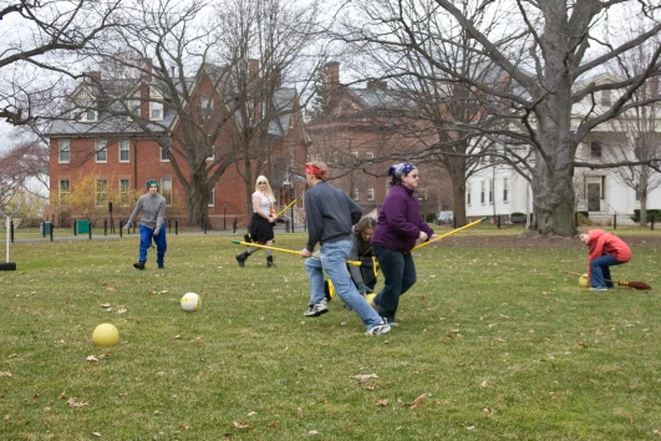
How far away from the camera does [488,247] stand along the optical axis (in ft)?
78.2

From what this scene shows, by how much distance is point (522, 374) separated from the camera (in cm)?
725

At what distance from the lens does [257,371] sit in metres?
7.50

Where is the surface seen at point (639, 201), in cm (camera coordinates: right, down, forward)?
(2242, -140, 5812)

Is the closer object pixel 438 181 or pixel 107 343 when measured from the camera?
pixel 107 343

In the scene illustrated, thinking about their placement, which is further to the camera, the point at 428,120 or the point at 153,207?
the point at 428,120

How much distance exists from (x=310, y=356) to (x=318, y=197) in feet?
6.68

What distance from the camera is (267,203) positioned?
53.1 feet

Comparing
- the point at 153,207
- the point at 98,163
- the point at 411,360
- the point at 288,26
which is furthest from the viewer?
the point at 98,163

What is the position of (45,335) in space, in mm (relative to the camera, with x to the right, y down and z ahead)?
(-3112, 1259, 8972)

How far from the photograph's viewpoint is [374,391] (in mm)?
6795

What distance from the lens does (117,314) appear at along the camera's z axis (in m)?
10.4

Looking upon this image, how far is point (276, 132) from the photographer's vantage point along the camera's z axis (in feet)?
200

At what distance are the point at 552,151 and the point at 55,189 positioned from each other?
1959 inches

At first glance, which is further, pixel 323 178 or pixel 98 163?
pixel 98 163

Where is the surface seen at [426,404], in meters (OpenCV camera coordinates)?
(0.76, 1.46, 6.40)

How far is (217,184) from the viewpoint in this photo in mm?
62763

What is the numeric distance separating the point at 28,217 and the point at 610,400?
62721 millimetres

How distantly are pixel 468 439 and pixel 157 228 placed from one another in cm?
1154

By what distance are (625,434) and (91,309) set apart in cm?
726

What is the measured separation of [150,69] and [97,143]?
17.0 metres

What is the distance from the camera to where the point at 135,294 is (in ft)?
40.1

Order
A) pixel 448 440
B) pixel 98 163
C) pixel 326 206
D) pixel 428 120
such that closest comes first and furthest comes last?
pixel 448 440
pixel 326 206
pixel 428 120
pixel 98 163
